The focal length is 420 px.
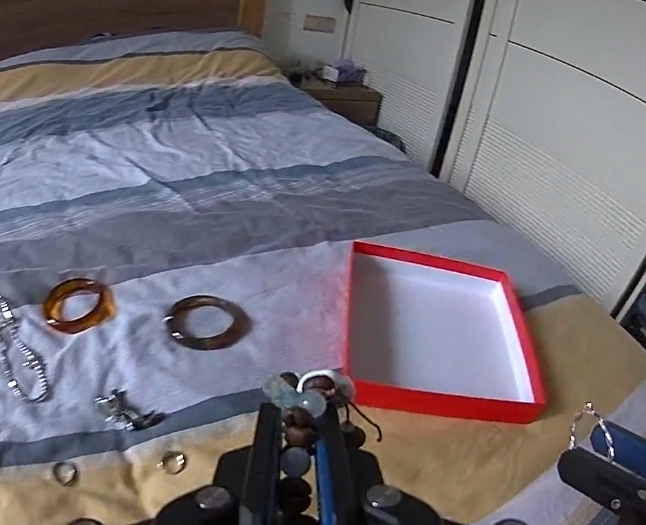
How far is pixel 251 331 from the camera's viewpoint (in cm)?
41.5

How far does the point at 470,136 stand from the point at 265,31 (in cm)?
107.1

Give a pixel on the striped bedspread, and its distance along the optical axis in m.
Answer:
(97,171), 0.666 m

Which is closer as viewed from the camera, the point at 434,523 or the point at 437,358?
the point at 434,523

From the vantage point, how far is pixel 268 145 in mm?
849

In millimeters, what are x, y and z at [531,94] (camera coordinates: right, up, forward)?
(693, 570, 1212)

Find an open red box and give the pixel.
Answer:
(442, 391)

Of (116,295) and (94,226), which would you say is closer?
(116,295)

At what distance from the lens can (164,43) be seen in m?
1.327

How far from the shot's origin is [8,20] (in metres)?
1.114

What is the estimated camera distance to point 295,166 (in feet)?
2.546

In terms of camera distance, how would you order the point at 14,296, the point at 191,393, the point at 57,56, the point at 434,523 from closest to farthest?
the point at 434,523, the point at 191,393, the point at 14,296, the point at 57,56

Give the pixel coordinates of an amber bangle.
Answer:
[78,305]

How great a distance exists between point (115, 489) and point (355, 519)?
281 millimetres

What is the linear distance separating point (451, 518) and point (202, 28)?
1806 mm

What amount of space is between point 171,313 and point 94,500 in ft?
0.686

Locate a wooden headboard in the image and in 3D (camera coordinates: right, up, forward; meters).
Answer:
[63,5], at (-0.990, 1.057, 1.213)

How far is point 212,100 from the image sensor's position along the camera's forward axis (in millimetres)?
1091

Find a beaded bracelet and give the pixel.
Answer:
(297, 484)

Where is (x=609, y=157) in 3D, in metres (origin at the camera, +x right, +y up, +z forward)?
(0.837, 0.327, 1.008)

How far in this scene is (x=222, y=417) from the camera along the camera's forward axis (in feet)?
1.089

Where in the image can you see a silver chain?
[18, 354]

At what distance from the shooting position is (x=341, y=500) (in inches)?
2.78
